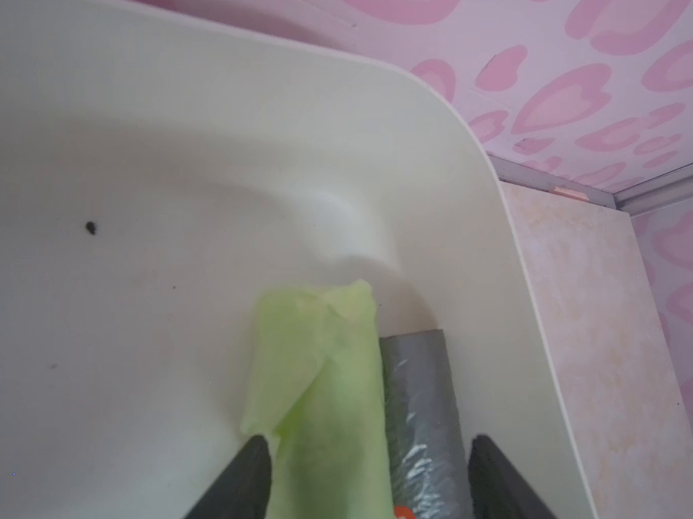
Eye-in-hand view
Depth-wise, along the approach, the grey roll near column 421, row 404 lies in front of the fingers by 3.5cm.
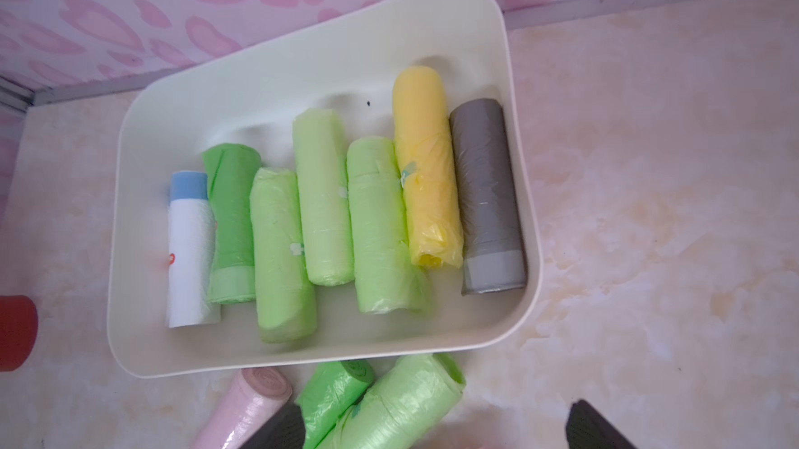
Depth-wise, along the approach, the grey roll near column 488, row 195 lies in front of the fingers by 16.8cm.
